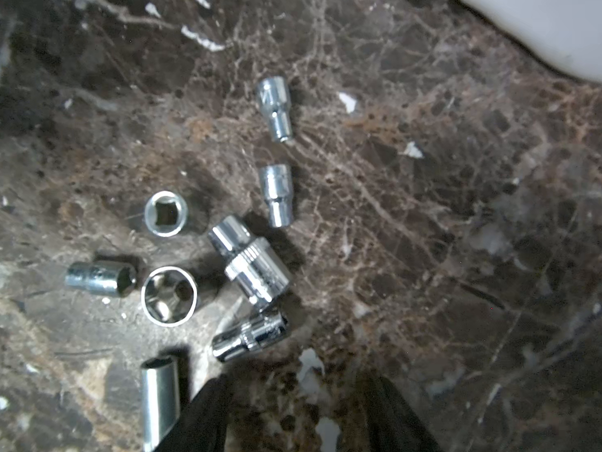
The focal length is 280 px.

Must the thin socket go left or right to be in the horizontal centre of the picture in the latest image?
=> right
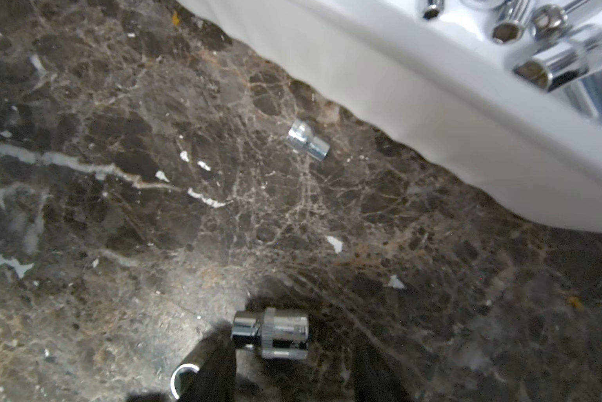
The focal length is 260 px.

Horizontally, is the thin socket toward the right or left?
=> right
